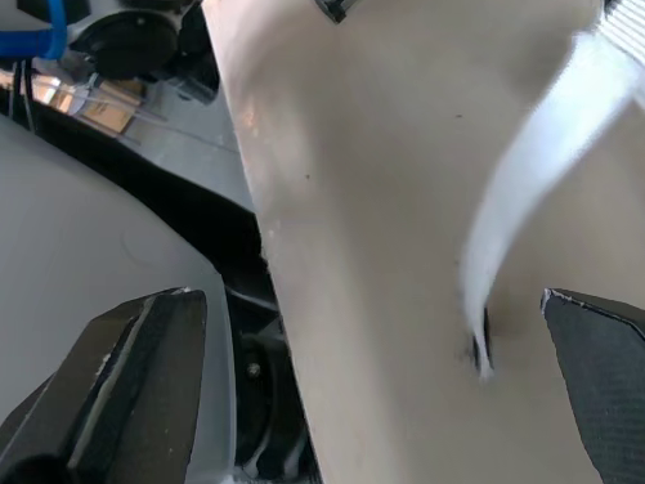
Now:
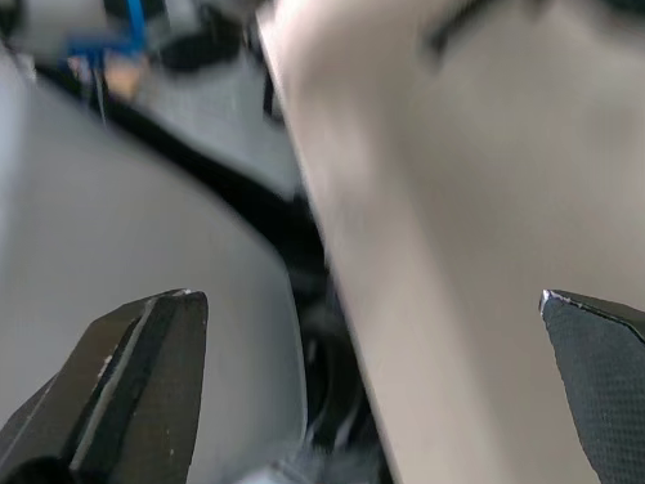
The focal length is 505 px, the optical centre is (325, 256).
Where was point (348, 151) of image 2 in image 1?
[285, 142]
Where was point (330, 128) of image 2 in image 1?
[269, 121]
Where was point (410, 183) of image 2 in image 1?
[342, 167]
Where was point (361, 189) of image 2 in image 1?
[296, 180]
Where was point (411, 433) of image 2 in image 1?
[337, 445]
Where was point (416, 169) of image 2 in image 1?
[349, 151]
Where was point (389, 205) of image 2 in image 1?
[322, 193]
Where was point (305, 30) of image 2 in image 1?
[251, 27]
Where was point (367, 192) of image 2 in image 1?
[301, 182]
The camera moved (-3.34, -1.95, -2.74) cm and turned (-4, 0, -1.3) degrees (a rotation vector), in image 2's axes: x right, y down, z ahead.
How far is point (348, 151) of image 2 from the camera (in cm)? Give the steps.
Match in image 1: (285, 142)
Lens distortion: small
Without the rotation = (285, 142) rotated by (4, 0, 1.3) degrees = (287, 103)
Shift in x = 287 - 348 = -61 px
Pixels from centre = 287 - 325 = -38 px
Depth = (focal length × move right - pixels from centre × move ahead) / shift = (505 × (-3.34) - (-38) × (-2.74)) / (-61) = (-1686.7 - 104.12) / (-61) = -1790.82 / (-61) = 29.4 cm
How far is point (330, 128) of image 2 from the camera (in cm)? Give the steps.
Match in image 1: (269, 121)
Lens distortion: small
Without the rotation = (269, 121) rotated by (4, 0, 1.3) degrees = (271, 81)
Shift in x = 271 - 330 = -59 px
Pixels from centre = 271 - 325 = -54 px
Depth = (focal length × move right - pixels from centre × move ahead) / shift = (505 × (-3.34) - (-54) × (-2.74)) / (-59) = (-1686.7 - 147.96) / (-59) = -1834.66 / (-59) = 31.1 cm
